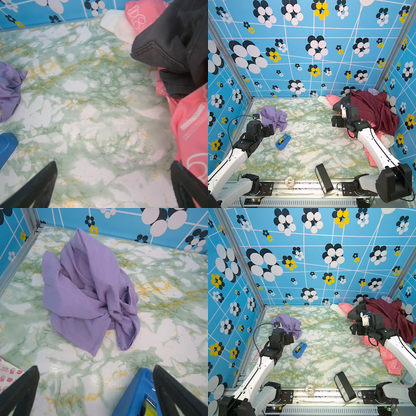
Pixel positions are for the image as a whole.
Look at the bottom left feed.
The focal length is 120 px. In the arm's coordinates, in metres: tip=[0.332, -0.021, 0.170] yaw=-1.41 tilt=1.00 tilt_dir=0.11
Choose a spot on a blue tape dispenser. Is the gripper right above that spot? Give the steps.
Blue tape dispenser: pixel (136, 395)
Where the gripper would land: (86, 376)
Gap right in the image ≈ 0.082 m
Gap up in the image ≈ -0.026 m
Image right, in the arm's axes = (cos(yaw), sin(yaw)) = (cos(-1.41), sin(-1.41)) = (0.160, -0.987)
Image up, in the arm's axes = (-sin(yaw), cos(yaw)) = (0.987, 0.160)
Move = gap right * image right + gap up * image up = 0.082 * (0.160, -0.987) + (-0.026) * (0.987, 0.160) = (-0.013, -0.085) m
Goal = tip + move = (0.332, -0.021) + (-0.013, -0.085) = (0.319, -0.106) m
Distance to move = sqrt((-0.013)^2 + (-0.085)^2) = 0.086 m
Lined up (within 0.02 m)? 0.086 >= 0.02, so no
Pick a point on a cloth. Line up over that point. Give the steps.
Cloth: pixel (87, 294)
Where the gripper would land: (86, 376)
Gap right in the image ≈ -0.004 m
Gap up in the image ≈ 0.137 m
Image right, in the arm's axes = (cos(yaw), sin(yaw)) = (cos(-1.41), sin(-1.41)) = (0.160, -0.987)
Image up, in the arm's axes = (-sin(yaw), cos(yaw)) = (0.987, 0.160)
Move = gap right * image right + gap up * image up = -0.004 * (0.160, -0.987) + 0.137 * (0.987, 0.160) = (0.135, 0.026) m
Goal = tip + move = (0.332, -0.021) + (0.135, 0.026) = (0.467, 0.005) m
Distance to move = sqrt(0.135^2 + 0.026^2) = 0.137 m
Lined up before the move (within 0.02 m)? 0.137 >= 0.02, so no
